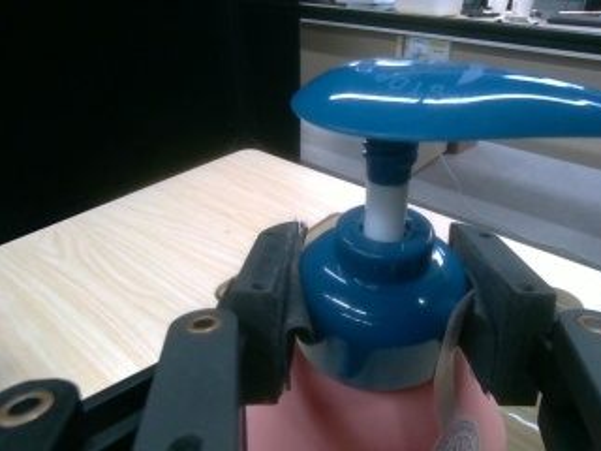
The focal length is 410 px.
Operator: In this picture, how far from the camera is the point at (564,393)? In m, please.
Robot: I'd say 0.059 metres.
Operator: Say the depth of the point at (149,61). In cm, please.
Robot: Around 123.6 centimetres.
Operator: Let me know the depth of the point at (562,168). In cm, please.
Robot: Estimated at 218.5 centimetres.
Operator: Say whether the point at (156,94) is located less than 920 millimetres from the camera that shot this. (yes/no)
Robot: No.
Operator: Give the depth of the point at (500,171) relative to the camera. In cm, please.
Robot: Estimated at 216.1 centimetres.
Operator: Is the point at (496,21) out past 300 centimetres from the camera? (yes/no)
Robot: No.
